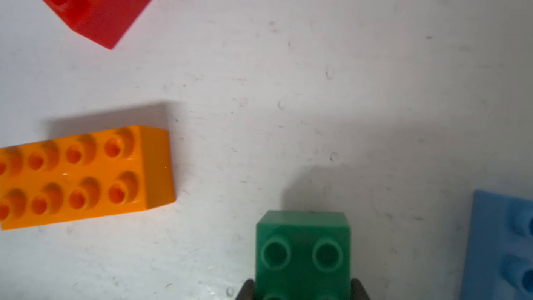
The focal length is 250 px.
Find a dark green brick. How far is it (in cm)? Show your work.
Location: (302, 240)
Opposite edges: (256, 293), (350, 295)
Apparent span = √((350 − 256)² + (295 − 293)²) = 94 px
Actual span ≈ 3.0 cm
Depth = focal length × actual span ÷ apparent span = 250 × 3.0 ÷ 94 = 8.0 cm
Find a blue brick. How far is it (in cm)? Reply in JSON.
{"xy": [531, 296], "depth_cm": 8.6}
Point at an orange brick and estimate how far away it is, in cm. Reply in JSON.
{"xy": [101, 173], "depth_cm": 9.9}
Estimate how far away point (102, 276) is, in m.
0.12
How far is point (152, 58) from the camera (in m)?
0.12
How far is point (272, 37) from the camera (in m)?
0.12
